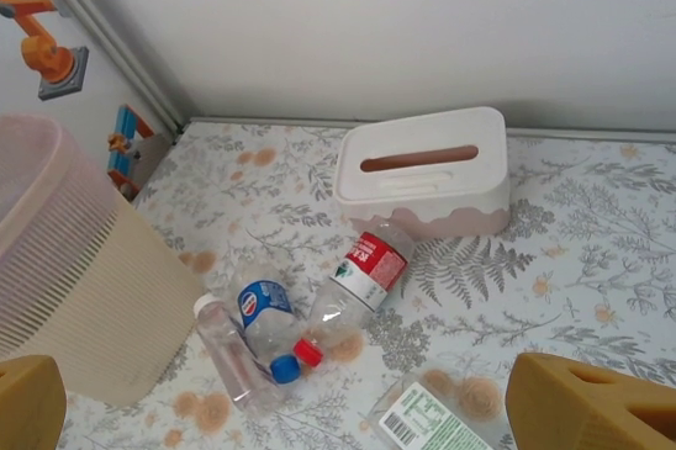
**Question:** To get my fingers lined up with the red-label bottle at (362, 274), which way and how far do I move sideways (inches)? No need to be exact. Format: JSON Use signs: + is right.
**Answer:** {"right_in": 3}

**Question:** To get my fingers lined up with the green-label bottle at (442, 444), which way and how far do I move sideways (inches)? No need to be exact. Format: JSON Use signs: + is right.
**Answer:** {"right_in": 5}

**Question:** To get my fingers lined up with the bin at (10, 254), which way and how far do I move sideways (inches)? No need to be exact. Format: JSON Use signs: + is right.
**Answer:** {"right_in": -9}

